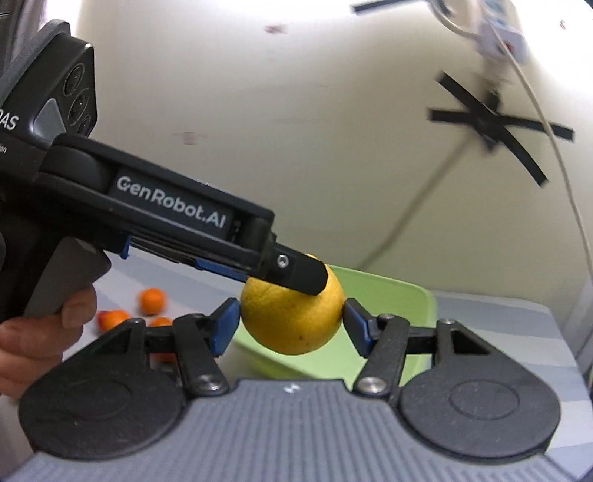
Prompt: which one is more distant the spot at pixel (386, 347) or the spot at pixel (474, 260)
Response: The spot at pixel (474, 260).

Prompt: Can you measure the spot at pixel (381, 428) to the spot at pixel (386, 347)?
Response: 3.3 cm.

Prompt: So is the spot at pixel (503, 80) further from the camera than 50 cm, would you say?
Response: No.

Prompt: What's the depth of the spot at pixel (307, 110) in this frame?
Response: 40.5 cm.

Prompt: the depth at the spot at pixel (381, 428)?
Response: 4.3 cm.

